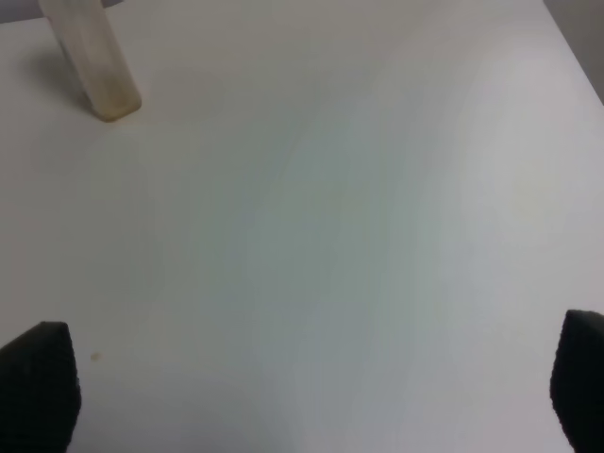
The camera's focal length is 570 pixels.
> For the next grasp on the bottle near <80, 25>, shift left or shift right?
left
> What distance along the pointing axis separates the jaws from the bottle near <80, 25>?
36.7 cm
